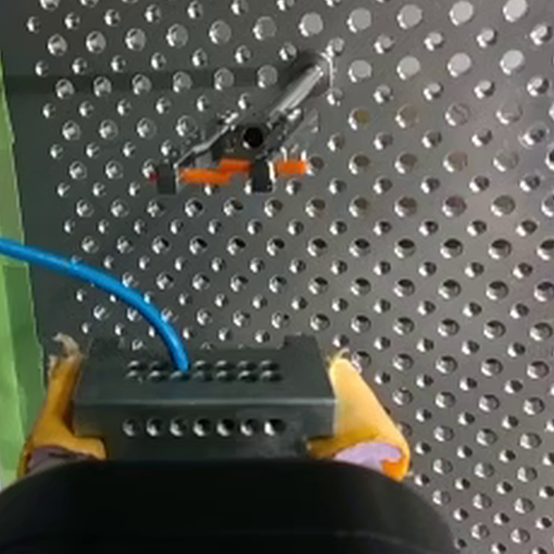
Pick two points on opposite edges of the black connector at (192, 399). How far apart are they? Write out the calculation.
Physical size ≈ 4.0 cm
Endpoints: (75, 401), (333, 397)
Apparent size = sqrt((333 - 75)^2 + (401 - 397)^2) = 258 px
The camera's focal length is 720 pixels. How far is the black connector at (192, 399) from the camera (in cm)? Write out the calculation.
Distance = focal length * physical size / apparent size = 720 * 4.0 / 258 = 11.2 cm
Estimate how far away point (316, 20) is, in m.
0.308
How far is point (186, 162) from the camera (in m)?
0.184
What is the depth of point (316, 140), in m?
0.328
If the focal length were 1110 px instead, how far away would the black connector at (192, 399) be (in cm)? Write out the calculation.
Distance = focal length * physical size / apparent size = 1110 * 4.0 / 258 = 17.2 cm
